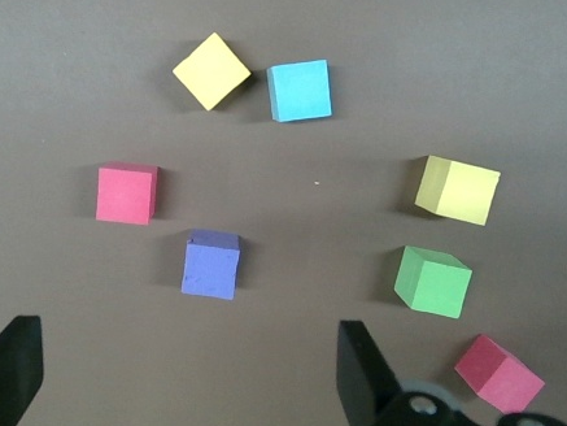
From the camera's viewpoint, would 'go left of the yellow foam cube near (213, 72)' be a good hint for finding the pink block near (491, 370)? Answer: no
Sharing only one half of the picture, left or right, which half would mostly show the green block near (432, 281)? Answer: right
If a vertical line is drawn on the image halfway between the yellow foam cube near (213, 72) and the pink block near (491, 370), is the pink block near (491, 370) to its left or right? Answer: right
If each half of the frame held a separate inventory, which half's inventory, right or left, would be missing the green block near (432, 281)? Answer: left
